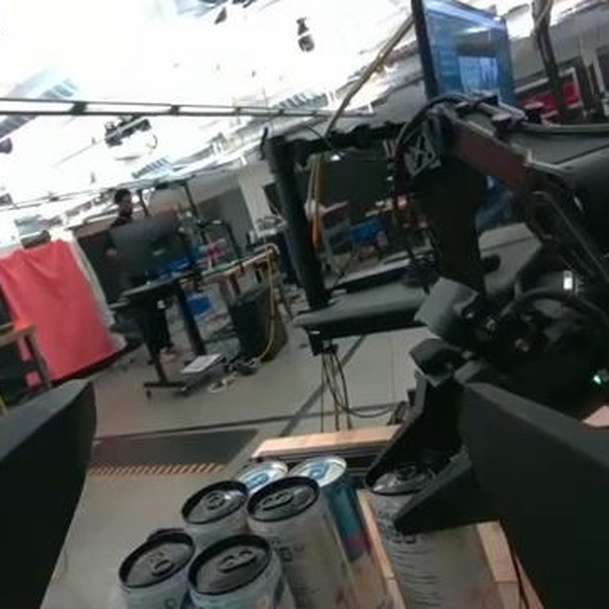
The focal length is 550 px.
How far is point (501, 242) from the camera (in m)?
1.227
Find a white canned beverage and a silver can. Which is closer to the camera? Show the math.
White canned beverage: pixel (215, 518), depth ≈ 39.4 cm
Silver can: pixel (154, 565), depth ≈ 35.8 cm
Depths: 35.8 < 39.4
Closer: silver can
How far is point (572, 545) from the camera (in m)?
0.077
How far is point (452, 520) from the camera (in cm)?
29.8
